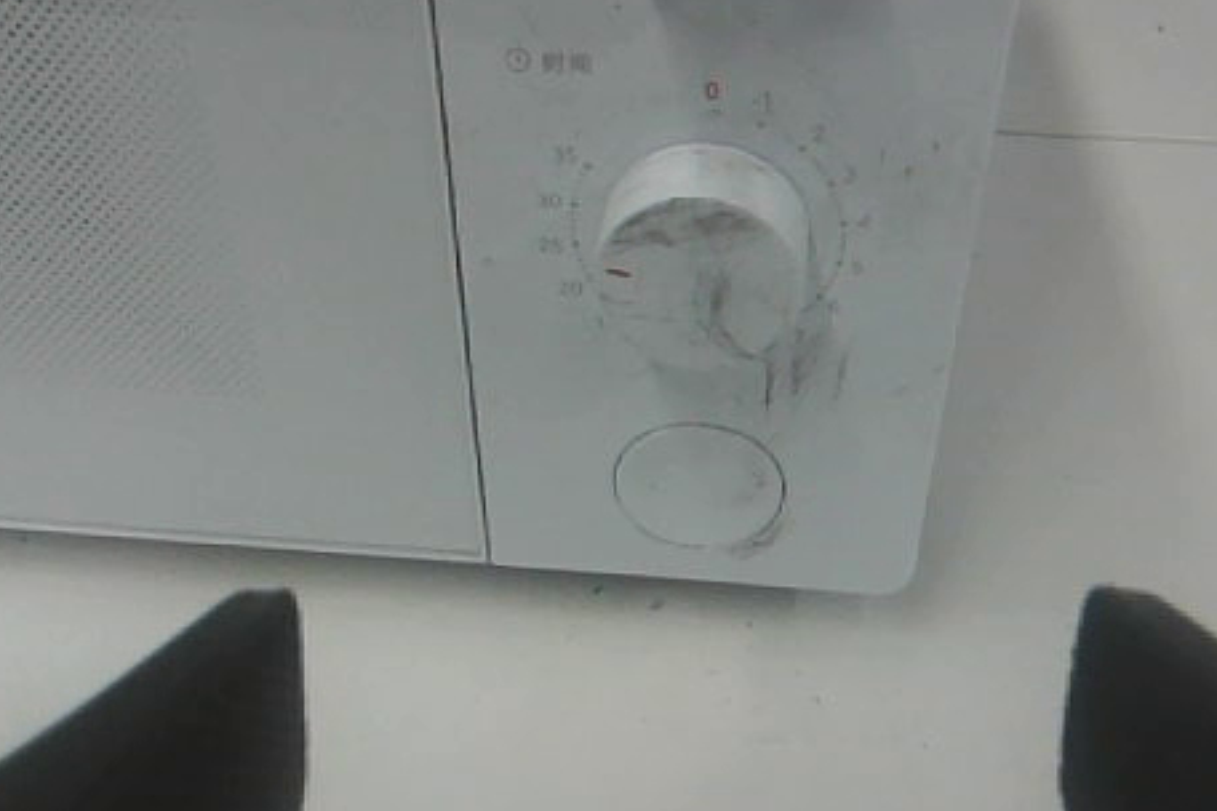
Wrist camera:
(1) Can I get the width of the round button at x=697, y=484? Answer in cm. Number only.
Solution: 3.5
